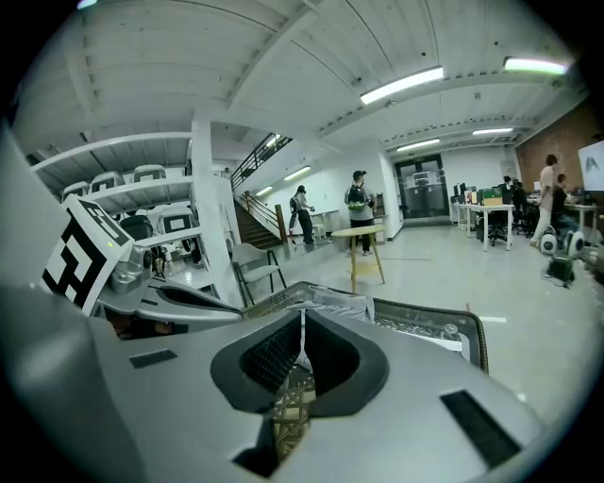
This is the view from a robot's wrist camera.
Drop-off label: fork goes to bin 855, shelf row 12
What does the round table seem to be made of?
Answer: Light-coloured wood
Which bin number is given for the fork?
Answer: Bin 855
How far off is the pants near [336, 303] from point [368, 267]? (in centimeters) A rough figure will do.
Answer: 137 cm
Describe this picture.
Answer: A fisheye view from a grey gripper shows a fork with a patterned handle in front, with shelves, a staircase, a round table, desks and several people in a large white room beyond.
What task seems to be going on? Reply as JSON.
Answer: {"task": "handling a fork with a gripper"}
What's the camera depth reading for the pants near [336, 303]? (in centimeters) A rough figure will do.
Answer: 40 cm
